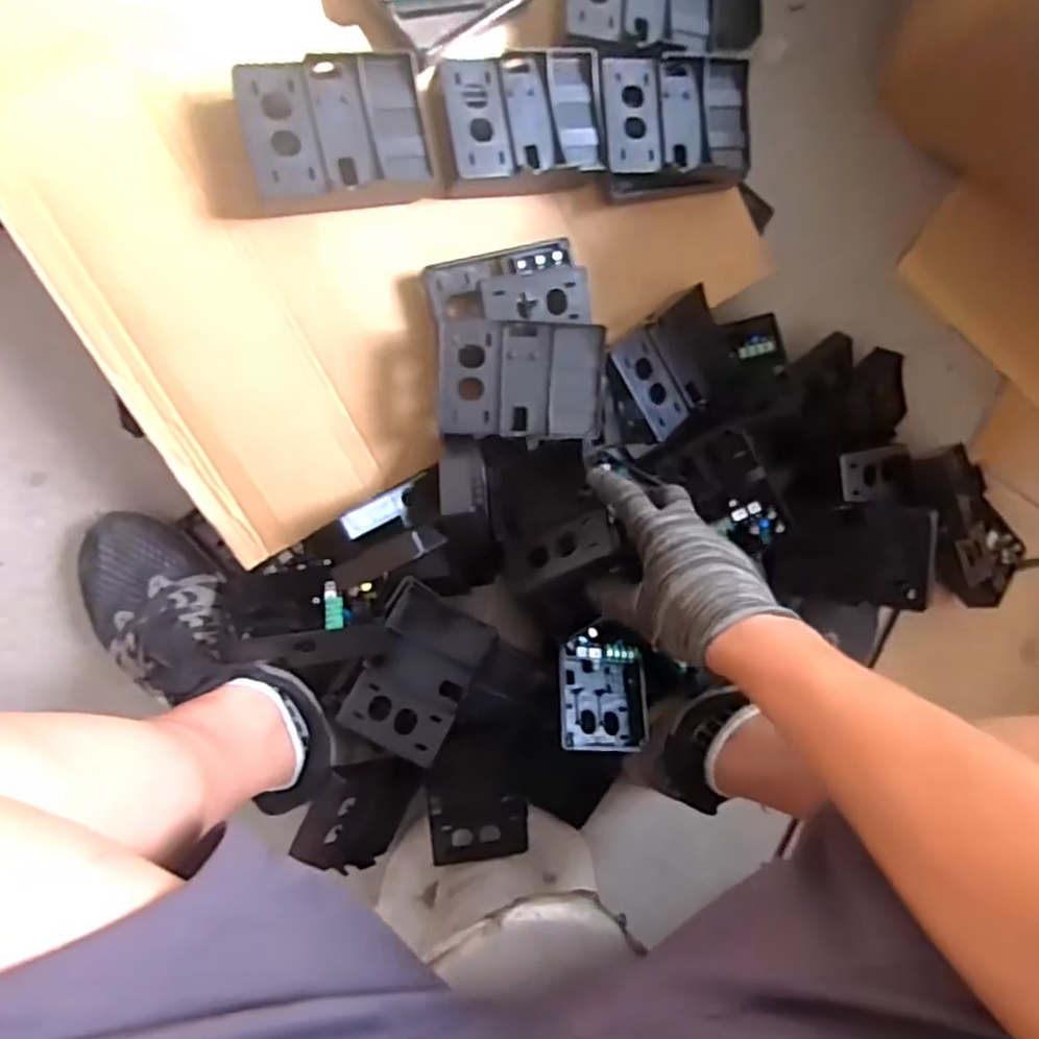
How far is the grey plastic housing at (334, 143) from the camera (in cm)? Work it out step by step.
Endpoints: (241, 134), (426, 134)
Physical span ≈ 13.1 cm
Span in the image = 426 - 241 = 185 px
Focal length ≈ 720 px
Depth = focal length · physical span / span in the image = 720 · 13.1 / 185 = 51.0 cm
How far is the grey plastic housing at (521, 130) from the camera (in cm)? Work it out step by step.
Endpoints: (445, 119), (600, 119)
Physical span ≈ 11.7 cm
Span in the image = 600 - 445 = 155 px
Depth = focal length · physical span / span in the image = 720 · 11.7 / 155 = 54.3 cm
